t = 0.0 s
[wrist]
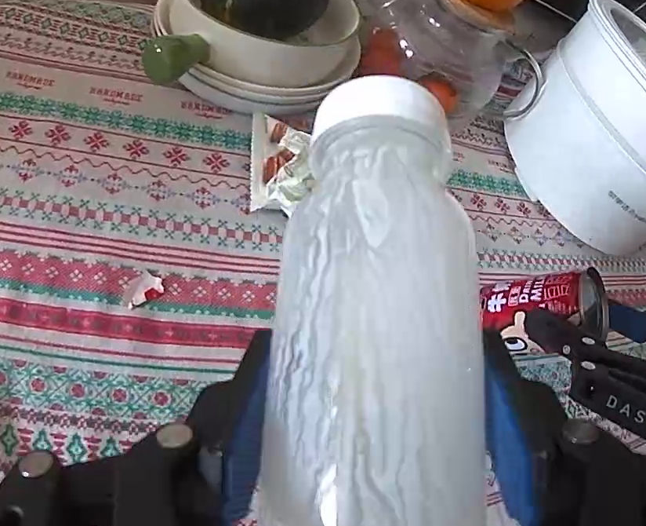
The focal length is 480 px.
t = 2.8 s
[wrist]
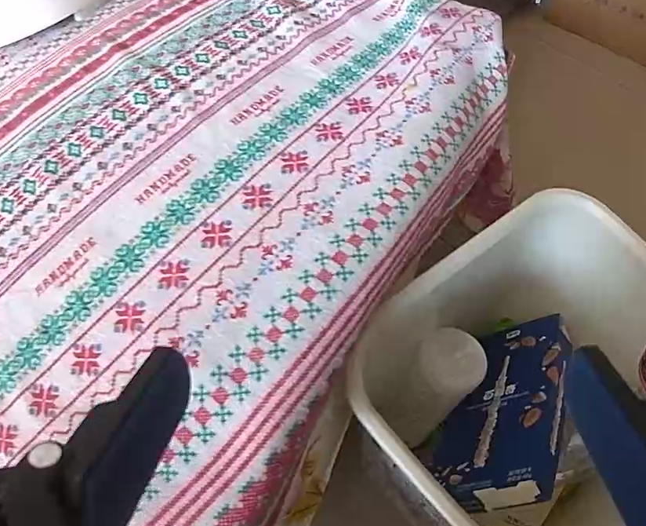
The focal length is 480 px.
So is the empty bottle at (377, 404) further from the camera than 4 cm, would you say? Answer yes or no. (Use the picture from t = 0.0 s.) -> Yes.
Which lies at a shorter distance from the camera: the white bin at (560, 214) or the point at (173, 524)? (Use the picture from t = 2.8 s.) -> the point at (173, 524)
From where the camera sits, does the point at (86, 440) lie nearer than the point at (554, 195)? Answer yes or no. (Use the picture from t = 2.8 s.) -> Yes.
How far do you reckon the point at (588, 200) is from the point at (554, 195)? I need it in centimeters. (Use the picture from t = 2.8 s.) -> Somewhere around 2.8 cm.
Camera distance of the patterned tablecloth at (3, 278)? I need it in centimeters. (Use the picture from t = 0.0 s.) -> Approximately 22.3 cm.
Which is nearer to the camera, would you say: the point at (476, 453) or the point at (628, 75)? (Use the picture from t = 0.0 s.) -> The point at (476, 453) is closer to the camera.
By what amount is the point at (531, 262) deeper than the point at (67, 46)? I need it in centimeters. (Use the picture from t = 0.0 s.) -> Estimated 8.3 cm.
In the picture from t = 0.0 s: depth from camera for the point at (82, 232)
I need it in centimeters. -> 25.7 cm.
